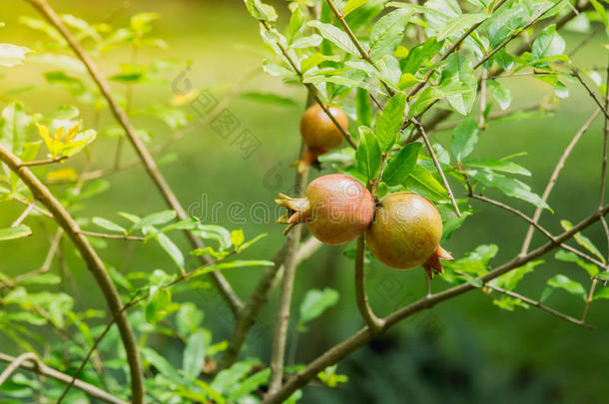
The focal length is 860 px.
Q1. the reddish pomegranate at (331, 208) how wide
[inches] Round it.
A1. 2

Q2. The reddish pomegranate at (331, 208) — how long is it in inches? Round it.
A2. 3

Q3. how long the green leaf at (232, 265) in real life
[inches] Round it.
A3. 3

